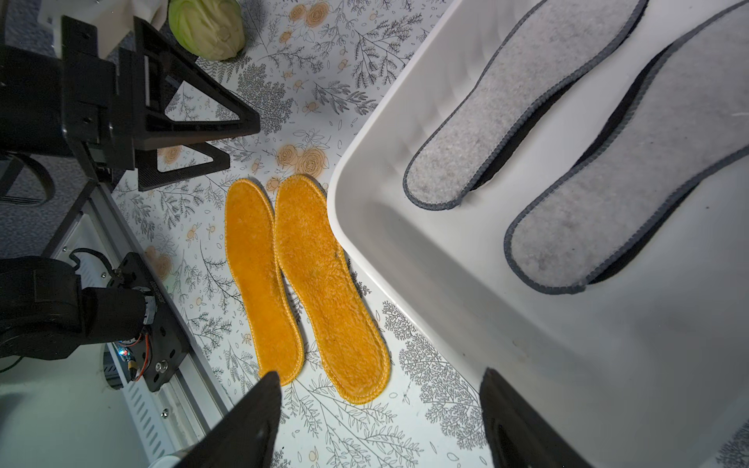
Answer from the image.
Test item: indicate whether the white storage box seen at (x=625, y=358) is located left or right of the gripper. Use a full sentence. Measured against the claw, the white storage box lies right.
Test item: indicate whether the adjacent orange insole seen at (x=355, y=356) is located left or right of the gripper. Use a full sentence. Measured against the claw, the adjacent orange insole seen at (x=355, y=356) lies left.
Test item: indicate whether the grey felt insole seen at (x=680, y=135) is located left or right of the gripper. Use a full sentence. Measured against the claw, the grey felt insole seen at (x=680, y=135) lies right.
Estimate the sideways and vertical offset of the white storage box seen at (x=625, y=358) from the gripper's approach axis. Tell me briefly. The gripper should go 6.6 inches right and 2.4 inches down.
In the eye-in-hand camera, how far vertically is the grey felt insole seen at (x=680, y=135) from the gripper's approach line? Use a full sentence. The TCP, moving up or down in the tool frame to center on the grey felt insole seen at (x=680, y=135), needs to go 2.6 inches up.
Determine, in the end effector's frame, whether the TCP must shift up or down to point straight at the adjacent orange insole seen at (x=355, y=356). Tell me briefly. It's down.
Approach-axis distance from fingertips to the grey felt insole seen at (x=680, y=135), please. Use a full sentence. The along-axis distance from the fingertips to the grey felt insole seen at (x=680, y=135) works out to 4.9 inches.
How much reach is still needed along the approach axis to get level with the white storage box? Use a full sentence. The axial distance from the jaws to the white storage box is 2.5 inches.
